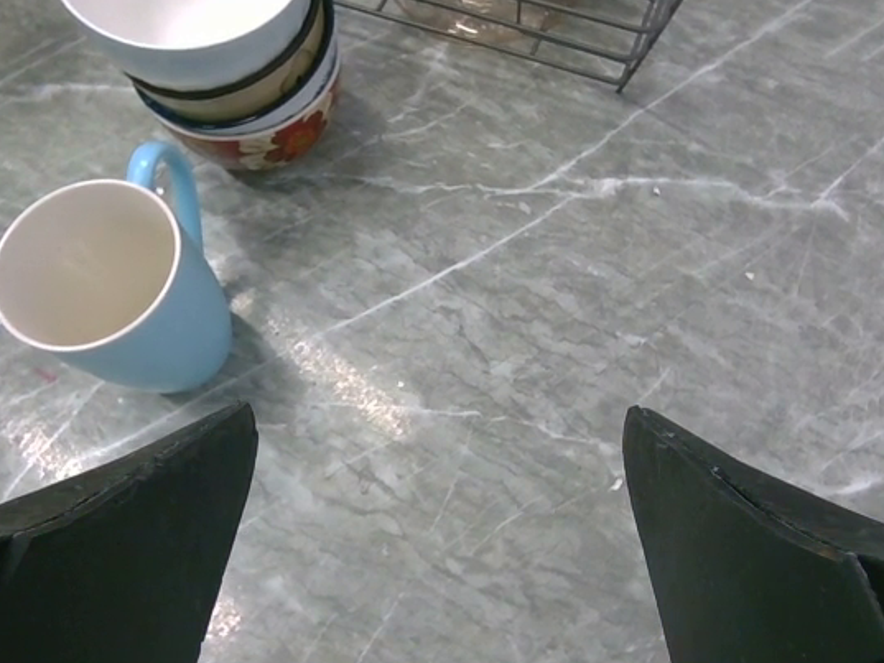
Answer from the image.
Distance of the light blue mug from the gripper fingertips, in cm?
26.0cm

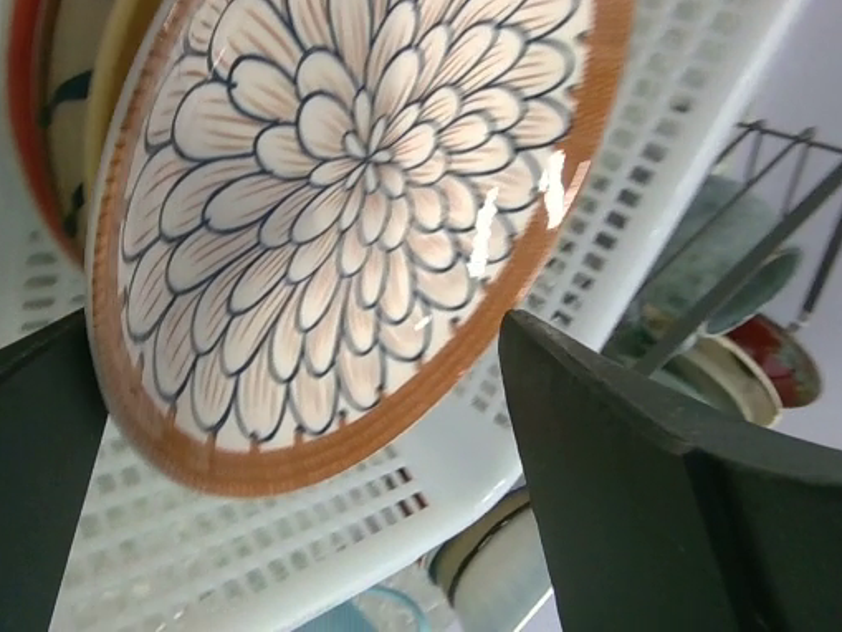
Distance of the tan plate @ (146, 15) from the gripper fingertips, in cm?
7.2cm

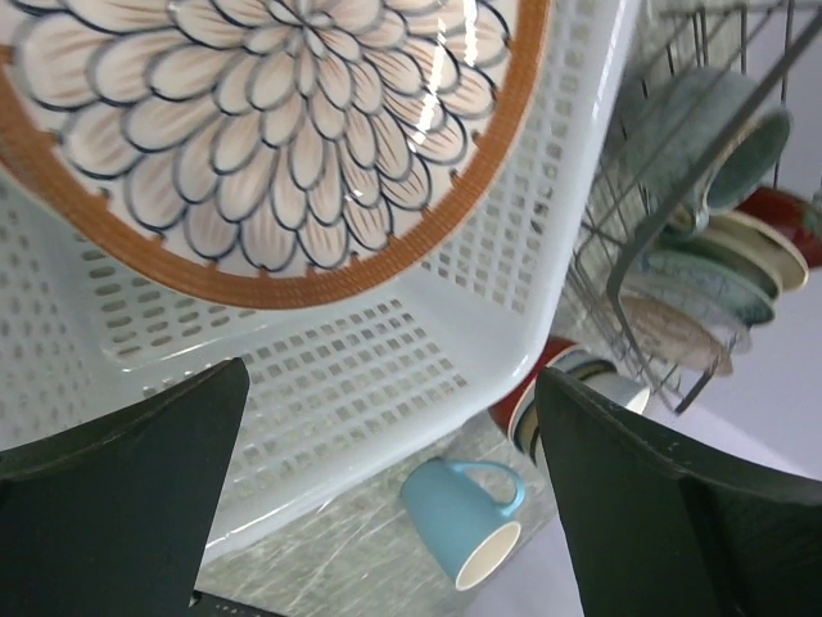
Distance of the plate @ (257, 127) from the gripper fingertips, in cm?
10.9cm

